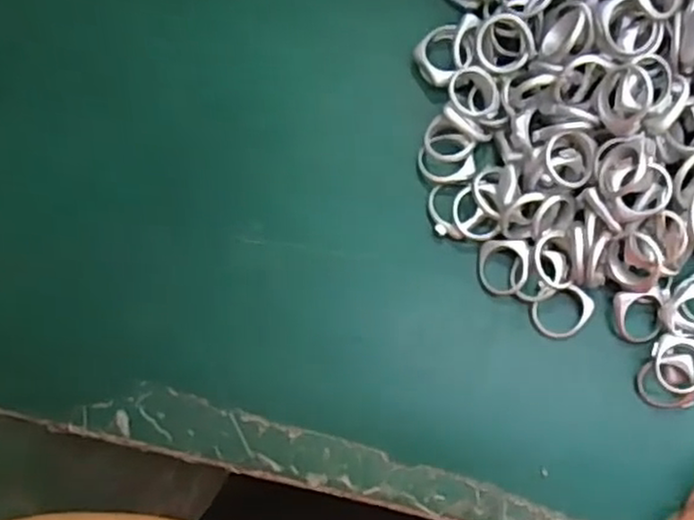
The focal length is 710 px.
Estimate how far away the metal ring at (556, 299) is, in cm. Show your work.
Opposite edges: (529, 312), (594, 312)
Real size: about 2.5 cm
Size in pixels = 594 - 529 = 65 px
Depth = focal length * real size / size in pixels = 710 * 2.5 / 65 = 27.3 cm
